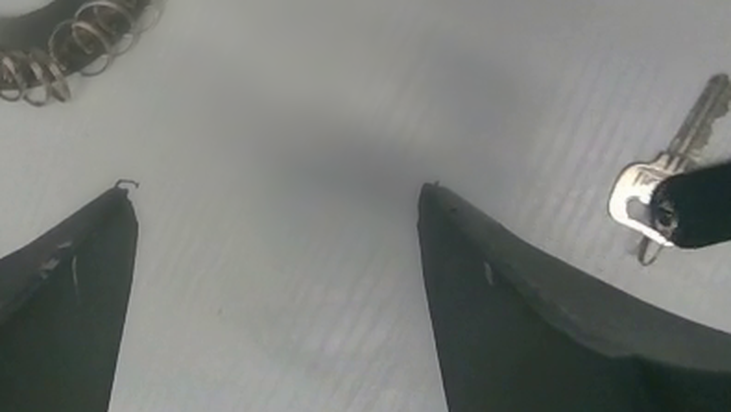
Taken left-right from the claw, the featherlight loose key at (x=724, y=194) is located 13.0cm right.
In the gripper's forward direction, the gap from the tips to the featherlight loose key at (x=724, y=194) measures 3.4cm.
